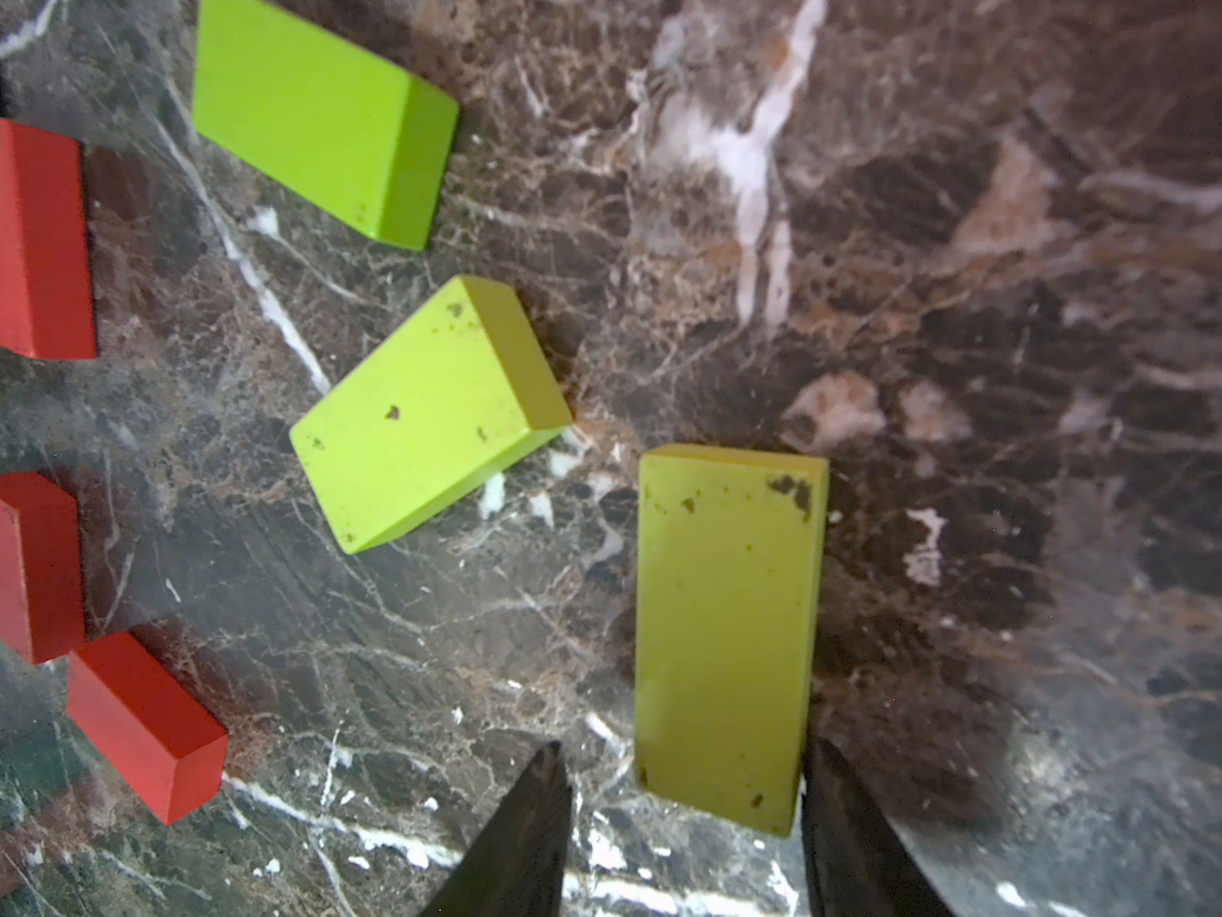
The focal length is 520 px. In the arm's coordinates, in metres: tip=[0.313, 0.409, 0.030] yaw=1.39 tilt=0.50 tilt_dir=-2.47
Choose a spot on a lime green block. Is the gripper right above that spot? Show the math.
Lime green block: pixel (725, 636)
Where the gripper would land: (683, 765)
Gap right in the picture: about 0.009 m
Gap up in the picture: about 0.026 m
Picture right, in the arm's axes = (cos(yaw), sin(yaw)) = (cos(1.39), sin(1.39)) = (0.180, 0.984)
Picture up, in the arm's axes = (-sin(yaw), cos(yaw)) = (-0.984, 0.180)
Move = gap right * picture right + gap up * picture up = 0.009 * (0.180, 0.984) + 0.026 * (-0.984, 0.180) = (-0.024, 0.014) m
Goal = tip + move = (0.313, 0.409) + (-0.024, 0.014) = (0.289, 0.423) m
Distance to move = sqrt((-0.024)^2 + 0.014^2) = 0.028 m
Lined up (within 0.02 m)? 0.028 >= 0.02, so no
